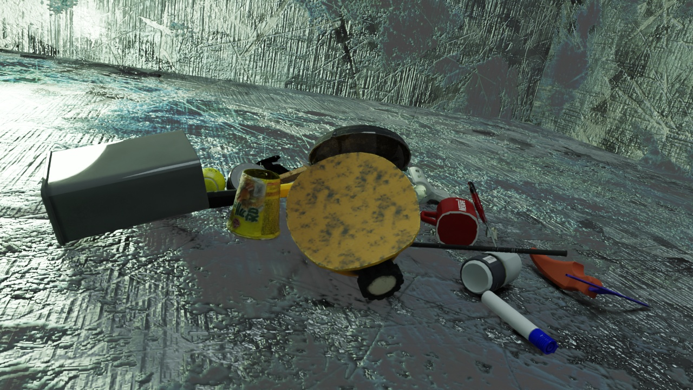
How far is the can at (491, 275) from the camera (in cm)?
85.1
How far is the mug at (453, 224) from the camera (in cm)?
102.9
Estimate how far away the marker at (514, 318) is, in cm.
74.0
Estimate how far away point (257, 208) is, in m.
0.836
